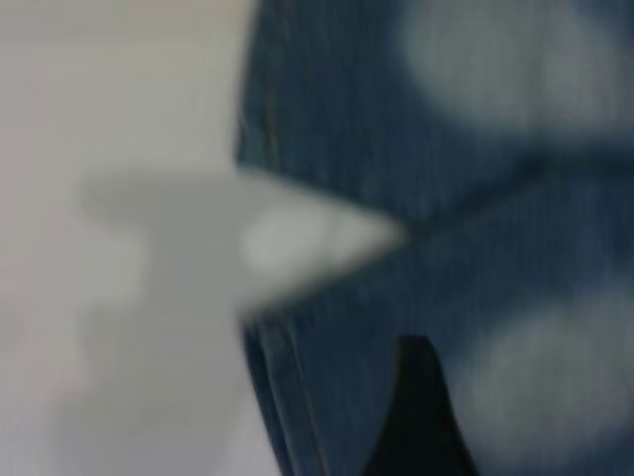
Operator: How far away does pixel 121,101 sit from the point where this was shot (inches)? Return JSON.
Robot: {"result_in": 12.4}
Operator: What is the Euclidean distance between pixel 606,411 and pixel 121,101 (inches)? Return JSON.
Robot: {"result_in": 12.9}
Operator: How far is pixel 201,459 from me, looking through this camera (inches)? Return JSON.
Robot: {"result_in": 12.9}
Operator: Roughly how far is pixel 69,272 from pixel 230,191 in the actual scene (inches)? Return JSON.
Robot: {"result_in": 3.6}
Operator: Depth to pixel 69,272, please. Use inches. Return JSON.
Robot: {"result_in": 12.2}
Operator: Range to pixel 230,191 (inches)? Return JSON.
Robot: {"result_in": 12.8}
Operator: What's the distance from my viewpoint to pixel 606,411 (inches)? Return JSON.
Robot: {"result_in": 14.4}
